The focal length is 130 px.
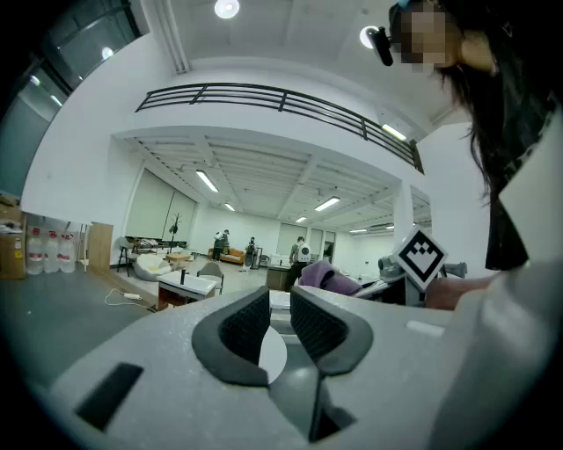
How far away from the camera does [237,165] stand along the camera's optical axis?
2756 mm

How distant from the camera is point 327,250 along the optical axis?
4.947 m

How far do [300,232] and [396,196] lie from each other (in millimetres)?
3773

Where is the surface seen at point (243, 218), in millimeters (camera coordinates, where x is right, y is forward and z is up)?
(-1605, 5394, 150)

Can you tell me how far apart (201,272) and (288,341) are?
191.1cm

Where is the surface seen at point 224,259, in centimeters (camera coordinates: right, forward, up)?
(-241.7, 526.1, -160.4)

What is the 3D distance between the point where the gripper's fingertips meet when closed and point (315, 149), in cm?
189.4

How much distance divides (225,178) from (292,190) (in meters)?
1.850

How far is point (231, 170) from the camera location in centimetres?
301.5

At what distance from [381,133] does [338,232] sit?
364.7 centimetres

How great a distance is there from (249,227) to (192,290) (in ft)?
14.051

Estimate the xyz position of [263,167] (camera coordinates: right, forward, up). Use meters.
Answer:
(-0.392, 2.702, 1.169)

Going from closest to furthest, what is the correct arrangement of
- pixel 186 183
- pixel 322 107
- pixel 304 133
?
pixel 304 133 < pixel 322 107 < pixel 186 183

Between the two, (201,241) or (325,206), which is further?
(201,241)

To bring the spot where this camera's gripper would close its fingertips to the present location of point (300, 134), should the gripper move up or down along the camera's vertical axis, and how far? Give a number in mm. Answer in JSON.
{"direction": "up", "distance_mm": 1198}

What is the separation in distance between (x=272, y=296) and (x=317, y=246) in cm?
386.5

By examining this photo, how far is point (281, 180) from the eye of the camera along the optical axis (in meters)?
3.156

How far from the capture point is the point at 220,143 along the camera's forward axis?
205.9 centimetres

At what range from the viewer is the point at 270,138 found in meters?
1.555

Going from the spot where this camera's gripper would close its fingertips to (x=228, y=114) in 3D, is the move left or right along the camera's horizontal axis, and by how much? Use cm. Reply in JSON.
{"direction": "left", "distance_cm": 72.9}

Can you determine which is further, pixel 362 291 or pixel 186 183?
pixel 186 183

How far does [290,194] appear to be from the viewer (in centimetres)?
372.7

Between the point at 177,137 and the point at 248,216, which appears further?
the point at 248,216

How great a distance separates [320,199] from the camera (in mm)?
3934

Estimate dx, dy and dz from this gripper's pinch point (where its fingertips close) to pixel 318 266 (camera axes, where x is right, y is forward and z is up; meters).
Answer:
(0.054, 0.106, -0.023)

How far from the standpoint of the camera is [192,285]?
1198mm

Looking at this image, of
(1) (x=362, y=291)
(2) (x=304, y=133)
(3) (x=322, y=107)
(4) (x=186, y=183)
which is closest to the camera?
(1) (x=362, y=291)
